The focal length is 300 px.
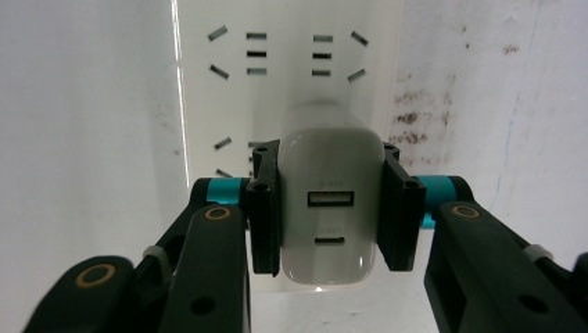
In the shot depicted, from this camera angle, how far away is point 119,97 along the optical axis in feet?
0.464

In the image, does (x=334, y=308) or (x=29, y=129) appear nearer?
(x=29, y=129)

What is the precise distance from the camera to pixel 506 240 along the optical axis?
2.56 inches

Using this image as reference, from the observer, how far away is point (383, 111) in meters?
0.128

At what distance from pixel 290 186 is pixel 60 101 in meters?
0.124

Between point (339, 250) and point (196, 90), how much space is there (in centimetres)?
8.0

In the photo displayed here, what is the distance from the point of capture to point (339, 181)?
0.090 metres

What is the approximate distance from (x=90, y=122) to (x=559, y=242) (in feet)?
0.931

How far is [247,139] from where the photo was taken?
12.5 centimetres

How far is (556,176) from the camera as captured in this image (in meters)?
0.178

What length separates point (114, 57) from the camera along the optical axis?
13.6cm

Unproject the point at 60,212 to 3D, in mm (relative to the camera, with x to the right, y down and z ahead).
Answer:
(-123, 24, 158)

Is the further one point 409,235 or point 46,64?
point 46,64

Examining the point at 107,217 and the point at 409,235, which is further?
the point at 107,217

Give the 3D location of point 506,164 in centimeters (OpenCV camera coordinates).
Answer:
(12.3, -0.2, 17.2)

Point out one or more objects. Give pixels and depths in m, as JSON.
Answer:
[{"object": "white charger block", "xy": [332, 208], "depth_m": 0.093}]

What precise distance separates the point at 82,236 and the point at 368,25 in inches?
6.98

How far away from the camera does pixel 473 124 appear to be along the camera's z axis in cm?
16.2
